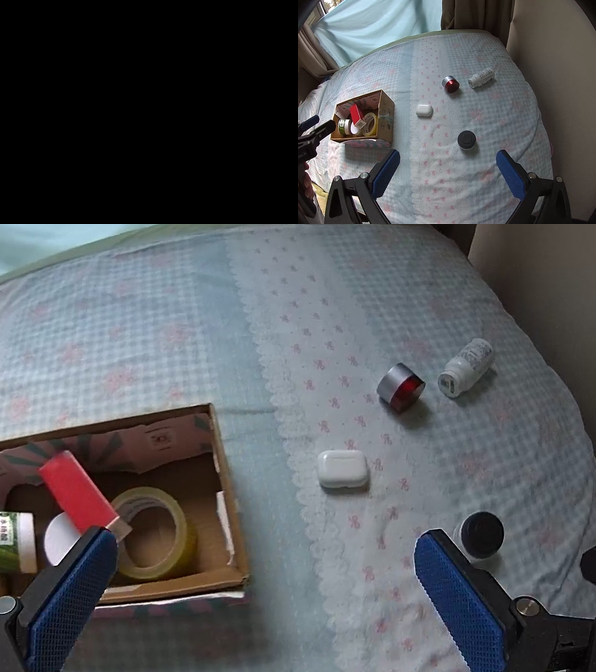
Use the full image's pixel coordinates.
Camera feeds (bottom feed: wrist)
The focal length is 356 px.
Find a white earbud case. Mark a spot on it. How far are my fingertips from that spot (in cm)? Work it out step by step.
Where the fingertips would meet: pixel (267, 522), depth ~ 13.1 cm
White earbud case: pixel (342, 469), depth ~ 39.2 cm
Ahead = object depth - fingertip depth = 39.2 - 13.1 = 26.1 cm
Right of the fingertips ~ 8.4 cm
Down from the fingertips ~ 0.9 cm
Straight-line distance = sqrt(ahead**2 + right**2 + down**2) = sqrt(26.1**2 + 8.4**2 + 0.9**2) = 27.4 cm
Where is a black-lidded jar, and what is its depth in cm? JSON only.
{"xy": [481, 533], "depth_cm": 32.7}
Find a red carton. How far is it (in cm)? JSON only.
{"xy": [73, 491], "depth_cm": 30.6}
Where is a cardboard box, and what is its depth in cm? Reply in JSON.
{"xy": [229, 533], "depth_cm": 29.0}
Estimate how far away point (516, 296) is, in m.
0.680
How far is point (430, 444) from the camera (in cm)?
42.3
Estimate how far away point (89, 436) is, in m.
0.327
